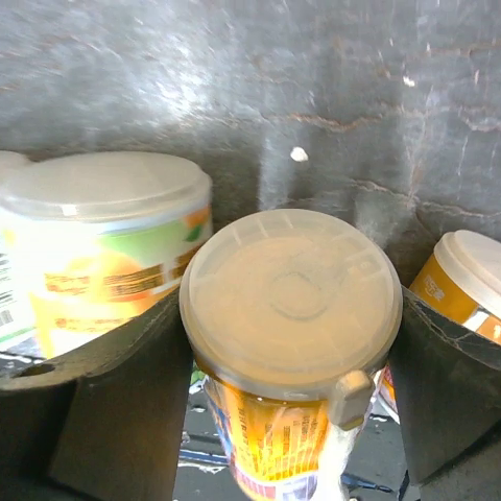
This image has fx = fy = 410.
(1) For a grab at the centre of this view, which way would the grab be too far relative to the can seen at [105, 229], left or right?
Solution: right
(2) When the pale lid seen at [291, 297] is spotted after the can seen at [105, 229] during a straight side-to-side glance across the photo, toward which side, right or left, is the glance moving?
Solution: right
